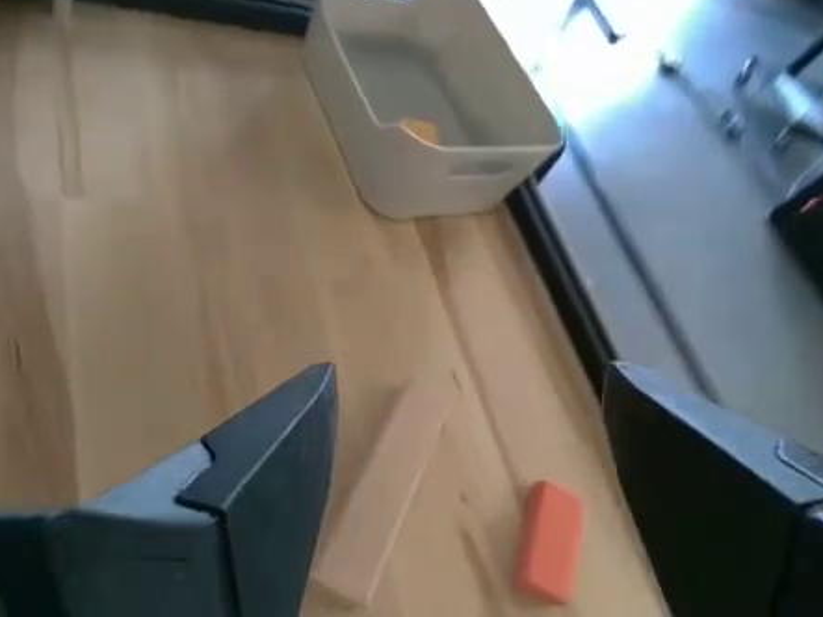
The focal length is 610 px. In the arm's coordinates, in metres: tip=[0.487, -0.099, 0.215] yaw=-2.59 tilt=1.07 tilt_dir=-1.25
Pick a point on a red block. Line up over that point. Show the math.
Red block: pixel (552, 528)
Going straight down, the gripper lands at: (250, 603)
Error right in the image ≈ 0.158 m
Error up in the image ≈ 0.048 m
Image right, in the arm's axes = (cos(yaw), sin(yaw)) = (cos(-2.59), sin(-2.59)) = (-0.852, -0.524)
Image up, in the arm's axes = (-sin(yaw), cos(yaw)) = (0.524, -0.852)
Move = error right × image right + error up × image up = 0.158 × (-0.852, -0.524) + 0.048 × (0.524, -0.852) = (-0.109, -0.124) m
Goal = tip + move = (0.487, -0.099) + (-0.109, -0.124) = (0.378, -0.223) m
Distance to move = √((-0.109)² + (-0.124)²) = 0.165 m
Lined up before moving (within 0.02 m)? 0.165 ≥ 0.02, so no
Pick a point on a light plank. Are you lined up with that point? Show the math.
Light plank: pixel (381, 489)
Going straight down, the gripper lands at: (250, 603)
Error right in the image ≈ 0.055 m
Error up in the image ≈ 0.055 m
Image right, in the arm's axes = (cos(yaw), sin(yaw)) = (cos(-2.59), sin(-2.59)) = (-0.852, -0.524)
Image up, in the arm's axes = (-sin(yaw), cos(yaw)) = (0.524, -0.852)
Move = error right × image right + error up × image up = 0.055 × (-0.852, -0.524) + 0.055 × (0.524, -0.852) = (-0.018, -0.076) m
Goal = tip + move = (0.487, -0.099) + (-0.018, -0.076) = (0.469, -0.175) m
Distance to move = √((-0.018)² + (-0.076)²) = 0.078 m
Lined up (within 0.02 m)? 0.078 ≥ 0.02, so no
